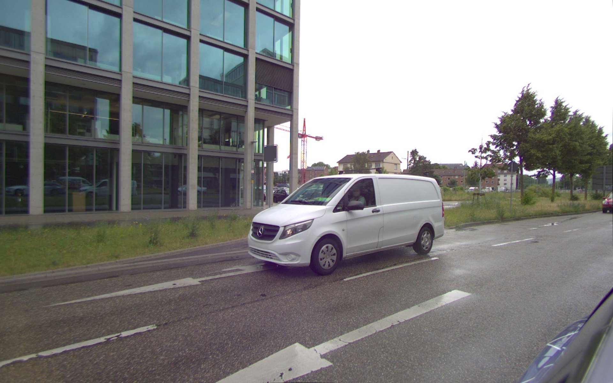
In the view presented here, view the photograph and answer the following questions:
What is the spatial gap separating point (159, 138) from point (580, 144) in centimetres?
3852

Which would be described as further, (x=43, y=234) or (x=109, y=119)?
(x=109, y=119)

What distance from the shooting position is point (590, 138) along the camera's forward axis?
3218 centimetres

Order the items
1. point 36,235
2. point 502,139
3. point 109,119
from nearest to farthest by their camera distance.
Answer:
point 36,235 → point 109,119 → point 502,139

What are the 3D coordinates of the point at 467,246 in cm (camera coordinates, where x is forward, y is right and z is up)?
(855, 446, -152)

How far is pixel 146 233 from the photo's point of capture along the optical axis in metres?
8.16

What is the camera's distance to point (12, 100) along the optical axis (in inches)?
624

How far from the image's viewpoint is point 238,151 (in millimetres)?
23958

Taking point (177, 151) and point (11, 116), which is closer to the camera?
point (11, 116)

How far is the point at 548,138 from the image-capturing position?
2452cm

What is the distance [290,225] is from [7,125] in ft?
59.6

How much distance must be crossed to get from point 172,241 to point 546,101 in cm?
3038

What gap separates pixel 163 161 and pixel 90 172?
4034mm

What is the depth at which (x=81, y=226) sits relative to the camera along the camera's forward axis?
1082 cm

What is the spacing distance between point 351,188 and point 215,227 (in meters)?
6.07

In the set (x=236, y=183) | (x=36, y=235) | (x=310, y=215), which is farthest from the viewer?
(x=236, y=183)

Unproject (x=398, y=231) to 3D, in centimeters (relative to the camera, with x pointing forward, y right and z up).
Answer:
(693, 211, -92)

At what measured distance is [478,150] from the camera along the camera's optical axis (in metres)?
21.5

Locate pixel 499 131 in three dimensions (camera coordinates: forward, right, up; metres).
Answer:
(27.84, 17.34, 4.74)

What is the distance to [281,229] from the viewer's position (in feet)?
19.9

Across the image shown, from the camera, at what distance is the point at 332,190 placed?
314 inches

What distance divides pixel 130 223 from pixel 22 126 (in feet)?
36.0
